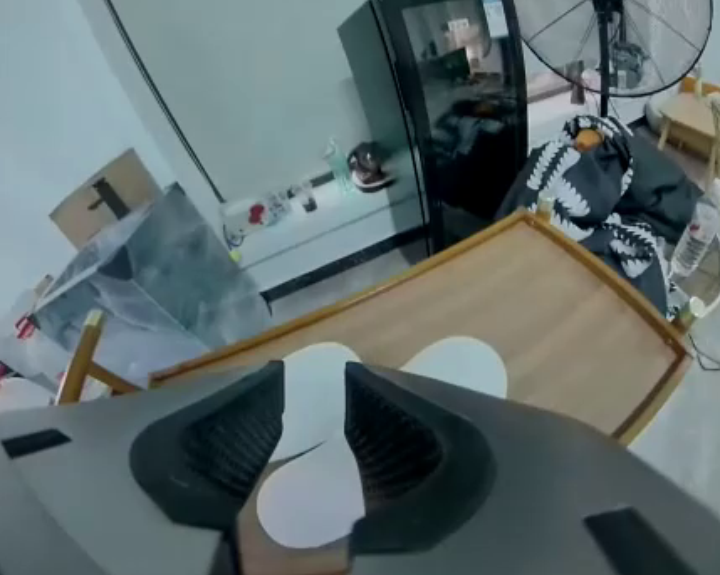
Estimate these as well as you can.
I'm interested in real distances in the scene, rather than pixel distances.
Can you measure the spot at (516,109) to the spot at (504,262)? approximately 0.607 metres
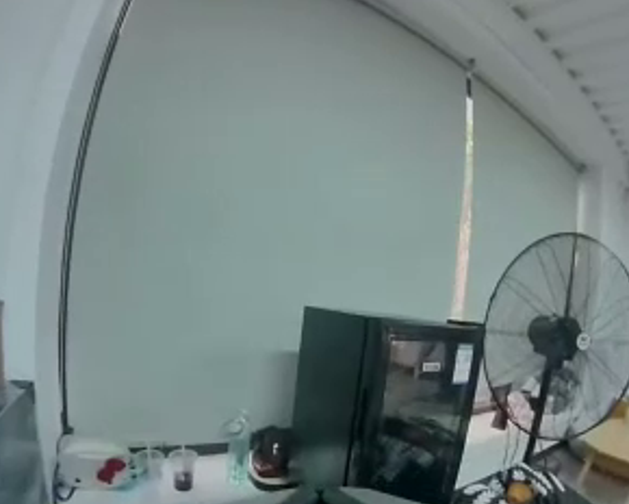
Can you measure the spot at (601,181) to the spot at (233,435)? approximately 3.664 metres
